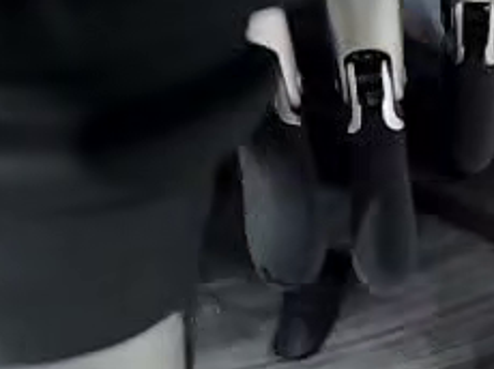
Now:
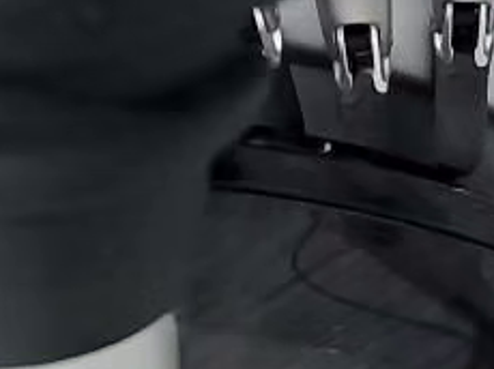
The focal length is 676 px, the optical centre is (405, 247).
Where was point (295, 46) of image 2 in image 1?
out of view
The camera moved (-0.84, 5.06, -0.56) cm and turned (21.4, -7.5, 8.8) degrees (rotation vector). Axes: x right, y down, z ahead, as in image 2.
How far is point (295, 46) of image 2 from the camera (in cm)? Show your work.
Same point in image 1: out of view, so can't triangulate
Estimated depth ≈ 15.5 cm
